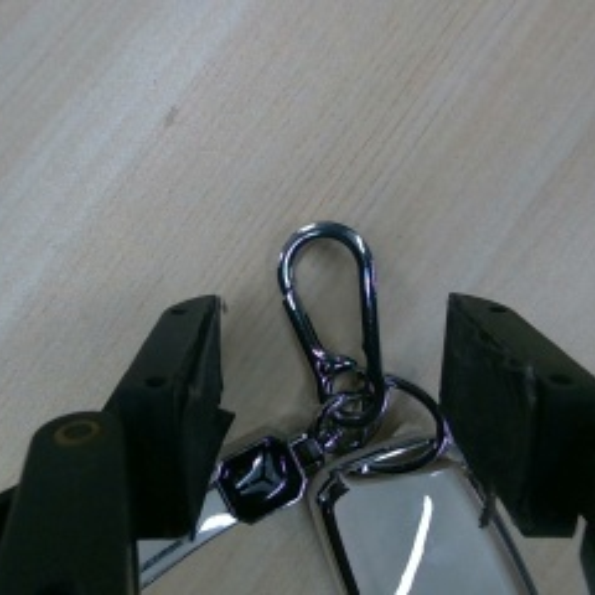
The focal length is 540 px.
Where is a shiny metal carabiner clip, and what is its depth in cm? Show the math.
Location: (358, 412)
Edge pixels: (320, 221), (341, 424)
Size in the image = √((341 - 320)² + (424 - 221)²) = 204 px
Physical size ≈ 4.5 cm
Distance from the camera = focal length × physical size / size in the image = 540 × 4.5 / 204 = 11.9 cm
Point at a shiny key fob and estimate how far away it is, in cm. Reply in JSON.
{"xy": [407, 539], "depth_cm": 11.7}
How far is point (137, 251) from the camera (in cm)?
11.8
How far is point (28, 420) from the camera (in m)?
0.117
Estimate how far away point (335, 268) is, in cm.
12.3
